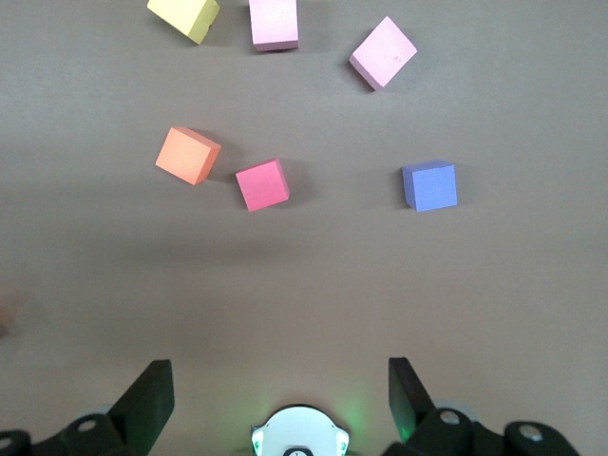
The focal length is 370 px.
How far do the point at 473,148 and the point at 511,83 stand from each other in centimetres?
10.5

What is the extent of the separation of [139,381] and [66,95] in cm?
58.3

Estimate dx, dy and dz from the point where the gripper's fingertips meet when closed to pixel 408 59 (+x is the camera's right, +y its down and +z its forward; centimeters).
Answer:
(14.6, -28.3, 31.6)

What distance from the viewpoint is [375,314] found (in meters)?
0.642

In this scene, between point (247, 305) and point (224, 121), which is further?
point (247, 305)

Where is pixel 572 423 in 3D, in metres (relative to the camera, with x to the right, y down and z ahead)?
(0.509, 0.370, 0.697)

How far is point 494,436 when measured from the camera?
0.338 feet

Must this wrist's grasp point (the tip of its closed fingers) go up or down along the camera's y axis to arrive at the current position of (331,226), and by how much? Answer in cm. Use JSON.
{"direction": "up", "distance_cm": 6.5}

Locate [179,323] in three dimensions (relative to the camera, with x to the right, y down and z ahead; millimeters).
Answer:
(-227, 168, 654)

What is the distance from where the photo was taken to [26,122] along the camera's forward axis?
563 millimetres

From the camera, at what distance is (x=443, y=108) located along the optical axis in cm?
54.7

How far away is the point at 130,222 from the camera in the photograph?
1.983 feet

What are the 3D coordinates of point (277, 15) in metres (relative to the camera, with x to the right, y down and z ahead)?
(-0.036, -0.273, 0.466)

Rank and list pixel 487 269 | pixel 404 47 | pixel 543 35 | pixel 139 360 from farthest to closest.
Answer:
1. pixel 139 360
2. pixel 487 269
3. pixel 543 35
4. pixel 404 47

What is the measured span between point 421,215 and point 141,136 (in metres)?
0.459

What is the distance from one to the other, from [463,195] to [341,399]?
43.2 cm

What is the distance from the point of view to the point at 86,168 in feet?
1.907

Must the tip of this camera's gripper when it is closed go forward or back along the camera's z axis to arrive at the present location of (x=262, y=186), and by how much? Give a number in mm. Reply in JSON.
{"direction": "forward", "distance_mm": 361}

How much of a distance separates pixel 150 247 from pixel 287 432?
1.336ft

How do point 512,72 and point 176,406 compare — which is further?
point 176,406

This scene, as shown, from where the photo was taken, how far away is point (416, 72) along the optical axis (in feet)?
1.754

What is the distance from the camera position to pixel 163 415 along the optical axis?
5.43 inches

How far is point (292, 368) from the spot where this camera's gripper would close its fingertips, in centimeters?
54.7

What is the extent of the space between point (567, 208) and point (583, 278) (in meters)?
0.132

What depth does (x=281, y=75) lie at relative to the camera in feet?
1.771

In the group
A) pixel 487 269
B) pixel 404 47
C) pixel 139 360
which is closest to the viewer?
pixel 404 47
